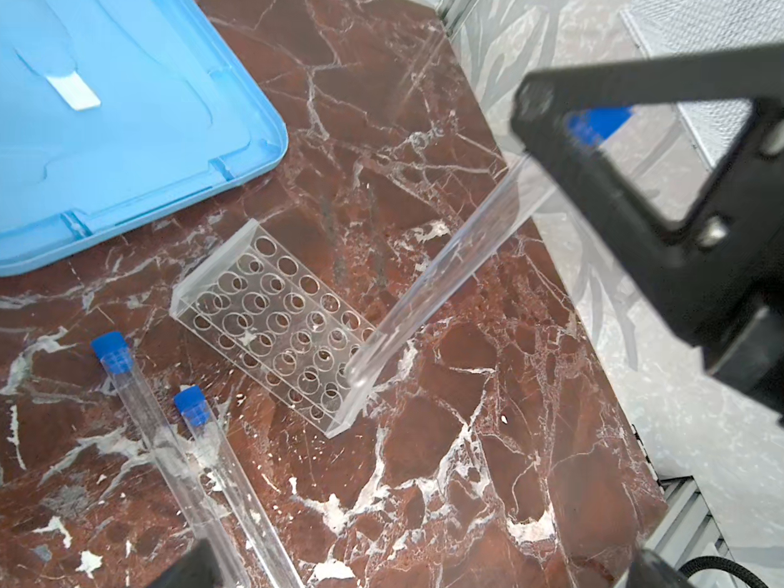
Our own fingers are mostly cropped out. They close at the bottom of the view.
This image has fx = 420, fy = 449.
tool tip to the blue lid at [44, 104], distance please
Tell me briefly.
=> roughly 35.5 cm
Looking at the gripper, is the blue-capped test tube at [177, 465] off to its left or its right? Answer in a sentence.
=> For the blue-capped test tube at [177, 465], it's left.
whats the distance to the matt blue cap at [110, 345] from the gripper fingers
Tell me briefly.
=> About 23.8 cm straight-line.
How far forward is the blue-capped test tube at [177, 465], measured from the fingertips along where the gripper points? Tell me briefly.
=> The blue-capped test tube at [177, 465]: 13.1 cm.
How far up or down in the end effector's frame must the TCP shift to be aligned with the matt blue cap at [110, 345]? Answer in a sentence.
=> It's 2.7 cm down in the gripper's frame.
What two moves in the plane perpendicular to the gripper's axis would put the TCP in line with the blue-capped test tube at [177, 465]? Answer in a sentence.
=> You'd move 14.0 cm left and 8.9 cm down.
